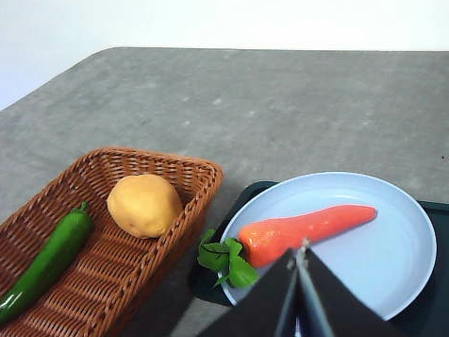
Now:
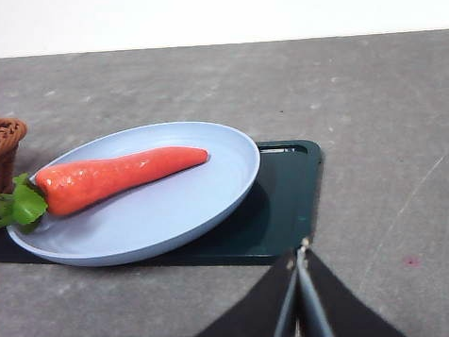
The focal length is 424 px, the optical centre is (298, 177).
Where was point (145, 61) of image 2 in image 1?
[298, 68]
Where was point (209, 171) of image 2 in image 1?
[378, 230]
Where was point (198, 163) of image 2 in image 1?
[368, 220]
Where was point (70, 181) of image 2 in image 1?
[266, 241]
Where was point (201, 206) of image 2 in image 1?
[375, 276]
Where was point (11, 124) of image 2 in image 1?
[211, 170]
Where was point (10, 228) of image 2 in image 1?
[224, 285]
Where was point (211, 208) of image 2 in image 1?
[386, 281]
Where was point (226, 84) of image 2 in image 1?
[382, 110]
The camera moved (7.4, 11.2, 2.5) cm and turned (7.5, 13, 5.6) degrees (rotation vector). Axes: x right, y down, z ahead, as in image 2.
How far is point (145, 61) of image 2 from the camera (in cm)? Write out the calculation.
Match in image 1: (298, 68)
Lens distortion: small
Corrected for the turn = (298, 68) rotated by (-7.5, -13, -5.6) degrees = (193, 129)
Shift in y = 129 - 61 = 68 px
Pixels from centre = 129 - 177 = -48 px
Depth = (focal length × move down - pixels from centre × move ahead) / shift = (424 × 11.2 - (-48) × 2.5) / 68 = (4748.8 - (-120)) / 68 = 4868.8 / 68 = 71.6 cm
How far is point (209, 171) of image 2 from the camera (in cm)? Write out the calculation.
Match in image 1: (378, 230)
Lens distortion: small
Corrected for the turn = (378, 230) rotated by (-7.5, -13, -5.6) degrees = (289, 283)
Shift in y = 283 - 171 = 112 px
Pixels from centre = 283 - 177 = 106 px
Depth = (focal length × move down - pixels from centre × move ahead) / shift = (424 × 11.2 - 106 × 2.5) / 112 = (4748.8 - 265) / 112 = 4483.8 / 112 = 40.0 cm
